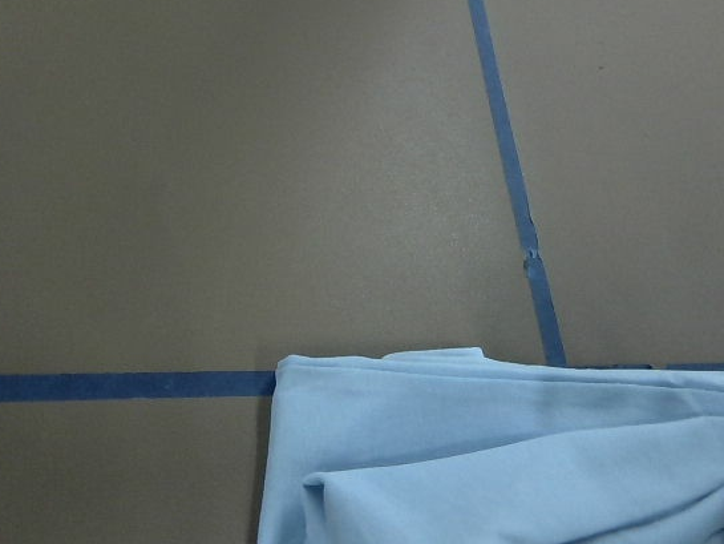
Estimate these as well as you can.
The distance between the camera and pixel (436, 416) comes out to 24.3 cm.
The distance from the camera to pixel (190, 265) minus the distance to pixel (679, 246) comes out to -6.1 cm.
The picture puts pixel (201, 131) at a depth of 28.7 cm.
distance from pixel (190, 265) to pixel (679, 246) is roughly 24.3 cm
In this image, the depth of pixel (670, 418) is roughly 26.4 cm.
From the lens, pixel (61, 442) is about 22.0 cm away.
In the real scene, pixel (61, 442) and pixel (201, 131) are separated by 14.6 cm, point to point.
